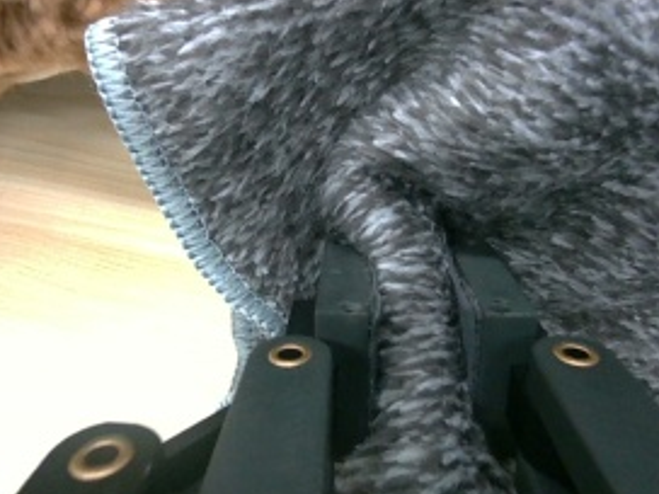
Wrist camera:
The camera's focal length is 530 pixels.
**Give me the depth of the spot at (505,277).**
3.3 in

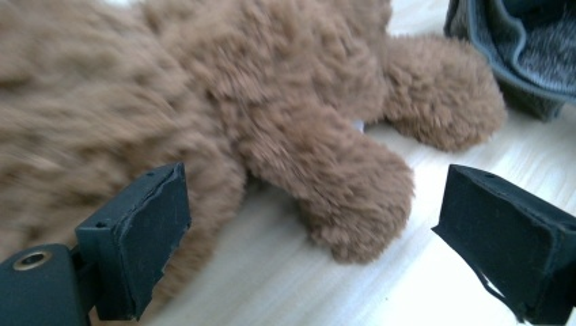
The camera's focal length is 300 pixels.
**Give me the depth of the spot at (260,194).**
7.7 in

